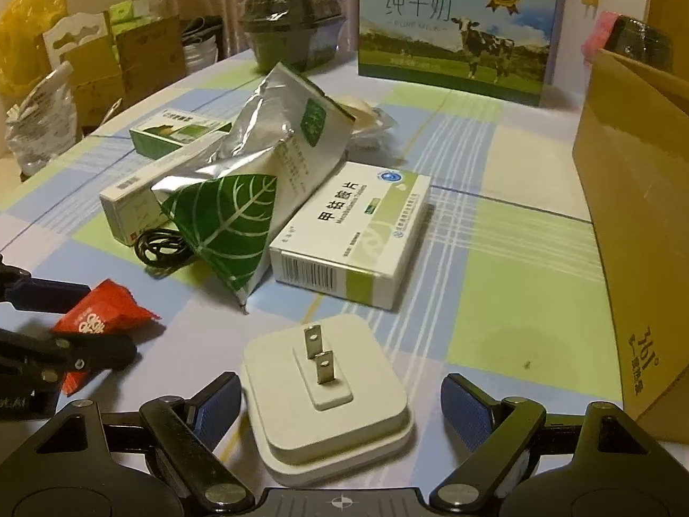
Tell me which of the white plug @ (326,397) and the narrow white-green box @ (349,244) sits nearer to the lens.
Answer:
the white plug
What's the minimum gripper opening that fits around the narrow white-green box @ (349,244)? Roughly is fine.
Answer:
about 7 cm
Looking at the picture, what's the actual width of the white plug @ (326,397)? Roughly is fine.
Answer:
about 5 cm
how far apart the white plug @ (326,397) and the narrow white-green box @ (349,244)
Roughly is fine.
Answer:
about 11 cm
